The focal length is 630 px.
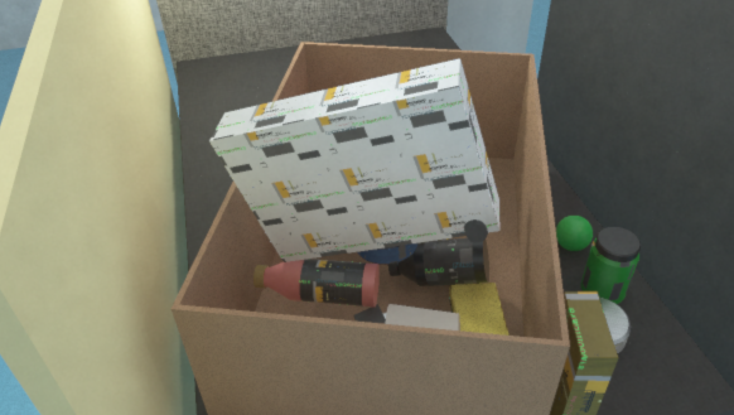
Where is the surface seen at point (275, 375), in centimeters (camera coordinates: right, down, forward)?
(-10.1, 18.6, 70.3)

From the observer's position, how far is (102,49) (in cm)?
78.9

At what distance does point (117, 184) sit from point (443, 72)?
39.2cm

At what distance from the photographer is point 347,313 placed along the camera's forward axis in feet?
3.002

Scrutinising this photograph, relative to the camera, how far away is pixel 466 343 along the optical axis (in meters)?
0.619

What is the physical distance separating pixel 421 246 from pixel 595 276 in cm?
25.2

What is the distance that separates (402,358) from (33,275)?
363 millimetres

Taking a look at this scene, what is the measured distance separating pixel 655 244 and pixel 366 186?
3.231 ft

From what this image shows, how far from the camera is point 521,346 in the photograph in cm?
61.0

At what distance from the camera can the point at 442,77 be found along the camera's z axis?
63.0 cm

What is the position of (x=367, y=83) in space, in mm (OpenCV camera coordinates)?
(1, -133, 673)

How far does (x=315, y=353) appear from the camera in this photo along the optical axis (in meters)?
0.666

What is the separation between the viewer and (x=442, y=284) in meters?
0.913

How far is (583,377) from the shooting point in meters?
0.658

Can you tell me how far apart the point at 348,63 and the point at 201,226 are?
0.379m

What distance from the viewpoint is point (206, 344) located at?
2.241ft

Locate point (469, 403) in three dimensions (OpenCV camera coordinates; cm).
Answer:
(11.3, 21.4, 68.6)
